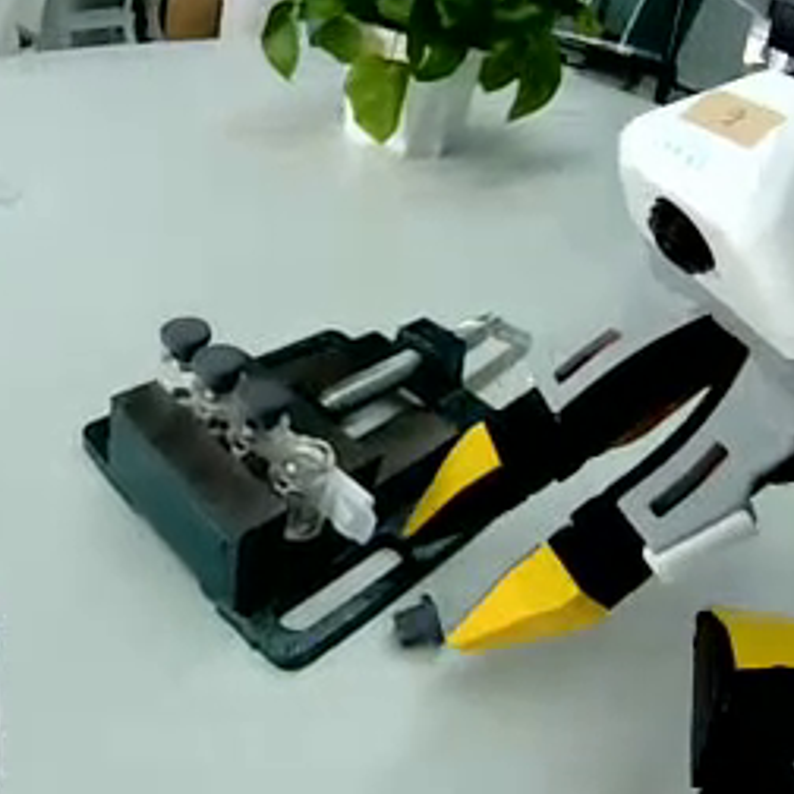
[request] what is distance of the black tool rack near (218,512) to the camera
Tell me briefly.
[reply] I'd say 0.197 metres.
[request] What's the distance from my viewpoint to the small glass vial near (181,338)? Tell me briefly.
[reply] The small glass vial near (181,338) sits about 0.237 metres away.
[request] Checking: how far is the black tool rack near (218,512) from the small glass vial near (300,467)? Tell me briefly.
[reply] About 0.031 metres, straight-line.
